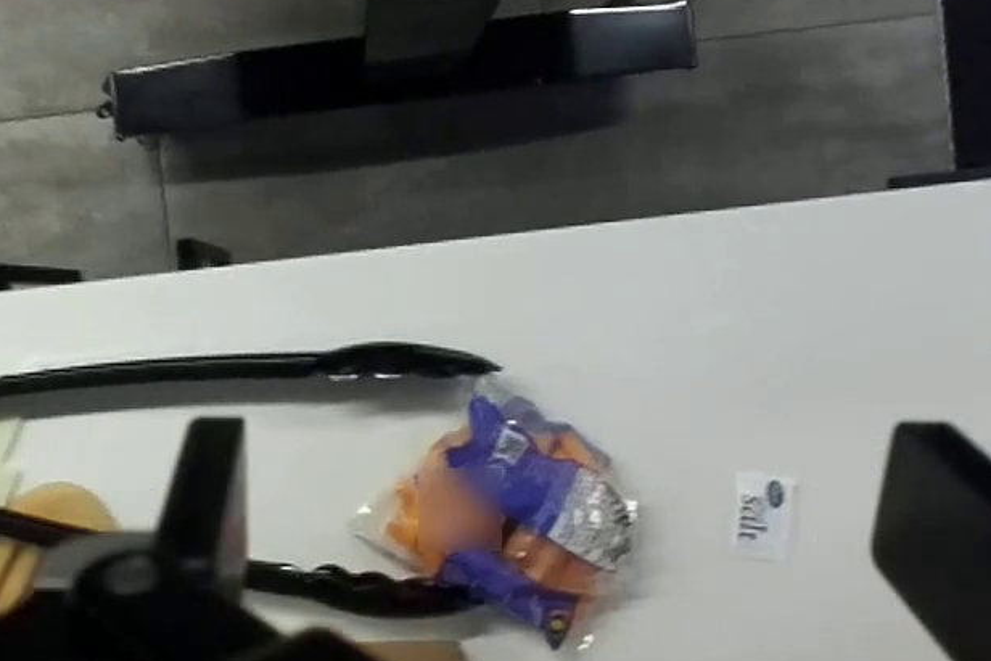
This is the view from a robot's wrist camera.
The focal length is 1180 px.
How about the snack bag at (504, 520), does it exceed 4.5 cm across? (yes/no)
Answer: Yes.
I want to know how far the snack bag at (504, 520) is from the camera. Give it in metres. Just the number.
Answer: 0.490
